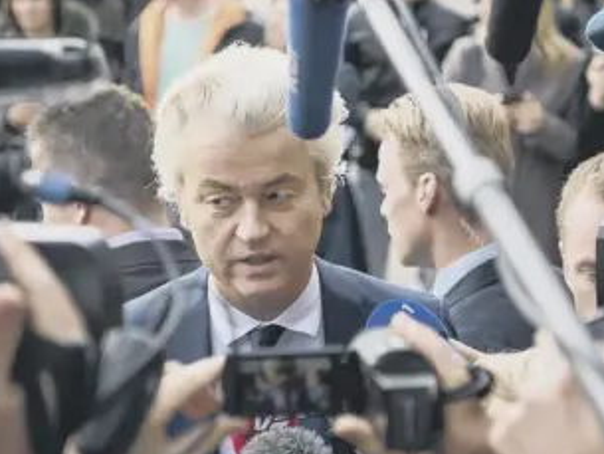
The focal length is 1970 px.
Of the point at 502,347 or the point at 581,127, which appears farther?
the point at 581,127

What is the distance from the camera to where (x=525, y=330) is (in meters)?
2.65

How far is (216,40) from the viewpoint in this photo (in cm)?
574

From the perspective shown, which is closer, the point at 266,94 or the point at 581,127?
the point at 266,94

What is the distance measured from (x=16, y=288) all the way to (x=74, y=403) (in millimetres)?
99

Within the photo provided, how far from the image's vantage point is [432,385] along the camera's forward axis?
1555 mm

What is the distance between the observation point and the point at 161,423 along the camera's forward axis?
1.59 m

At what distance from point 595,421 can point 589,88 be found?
4100 millimetres

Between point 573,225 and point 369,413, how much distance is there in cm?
143

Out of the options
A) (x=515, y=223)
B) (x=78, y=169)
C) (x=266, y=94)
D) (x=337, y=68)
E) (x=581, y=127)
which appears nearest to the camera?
(x=515, y=223)

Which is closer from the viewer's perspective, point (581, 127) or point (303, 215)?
point (303, 215)

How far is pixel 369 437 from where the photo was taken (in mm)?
1589

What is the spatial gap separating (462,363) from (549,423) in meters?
0.18

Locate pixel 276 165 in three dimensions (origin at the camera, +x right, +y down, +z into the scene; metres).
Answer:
(-0.03, -0.07, 2.23)

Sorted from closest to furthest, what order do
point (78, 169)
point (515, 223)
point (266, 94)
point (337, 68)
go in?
point (515, 223), point (337, 68), point (266, 94), point (78, 169)

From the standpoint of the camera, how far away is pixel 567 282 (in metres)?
2.87

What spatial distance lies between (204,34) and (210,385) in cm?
423

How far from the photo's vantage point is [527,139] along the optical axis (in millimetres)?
5123

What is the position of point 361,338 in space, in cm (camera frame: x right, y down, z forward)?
(5, 9, 162)

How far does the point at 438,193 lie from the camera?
3.01 metres

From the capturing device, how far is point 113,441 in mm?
1543

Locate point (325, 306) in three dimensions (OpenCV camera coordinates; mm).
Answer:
(28, 95, 2362)

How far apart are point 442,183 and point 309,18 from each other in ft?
4.24
